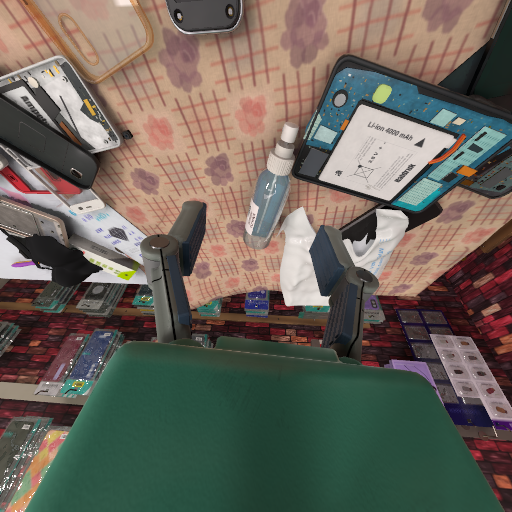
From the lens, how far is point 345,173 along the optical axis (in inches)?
8.34

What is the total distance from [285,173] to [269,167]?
0.055 ft

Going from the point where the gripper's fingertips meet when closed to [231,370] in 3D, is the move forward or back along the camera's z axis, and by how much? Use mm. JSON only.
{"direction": "back", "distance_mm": 86}

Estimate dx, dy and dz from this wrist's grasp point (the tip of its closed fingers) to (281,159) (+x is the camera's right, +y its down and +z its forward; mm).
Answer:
(20, -78, 62)

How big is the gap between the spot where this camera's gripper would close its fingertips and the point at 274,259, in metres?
0.233

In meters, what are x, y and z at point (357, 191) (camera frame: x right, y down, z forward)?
(0.114, -0.073, 0.229)

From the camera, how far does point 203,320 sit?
96.6 cm

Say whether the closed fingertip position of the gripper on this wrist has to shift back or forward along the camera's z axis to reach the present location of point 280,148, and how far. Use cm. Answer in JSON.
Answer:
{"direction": "forward", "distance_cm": 5.9}

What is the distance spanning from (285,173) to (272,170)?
13 millimetres

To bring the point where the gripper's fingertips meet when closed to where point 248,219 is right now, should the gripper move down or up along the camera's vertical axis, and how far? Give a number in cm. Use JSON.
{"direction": "up", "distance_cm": 3.3}

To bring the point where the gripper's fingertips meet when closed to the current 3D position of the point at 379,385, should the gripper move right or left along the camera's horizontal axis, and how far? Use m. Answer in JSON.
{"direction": "right", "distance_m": 0.023}

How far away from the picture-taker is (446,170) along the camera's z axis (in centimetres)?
19.4

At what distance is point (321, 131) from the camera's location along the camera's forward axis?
18.3cm

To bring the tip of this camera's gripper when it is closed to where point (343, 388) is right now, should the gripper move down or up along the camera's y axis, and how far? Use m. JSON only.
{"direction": "down", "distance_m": 0.039}

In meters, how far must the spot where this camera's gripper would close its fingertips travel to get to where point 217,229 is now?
0.194

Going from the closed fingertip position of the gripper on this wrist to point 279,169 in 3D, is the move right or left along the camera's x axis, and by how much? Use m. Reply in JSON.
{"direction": "right", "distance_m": 0.019}

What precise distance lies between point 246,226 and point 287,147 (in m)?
0.106

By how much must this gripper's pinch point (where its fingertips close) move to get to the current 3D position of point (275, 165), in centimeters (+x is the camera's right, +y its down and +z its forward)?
(1.5, -7.4, 6.8)

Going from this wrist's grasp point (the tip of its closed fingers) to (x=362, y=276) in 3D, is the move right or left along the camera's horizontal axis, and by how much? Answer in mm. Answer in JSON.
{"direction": "right", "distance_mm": 46}

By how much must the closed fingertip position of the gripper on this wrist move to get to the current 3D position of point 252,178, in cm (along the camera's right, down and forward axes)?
(-0.8, -7.9, 11.2)
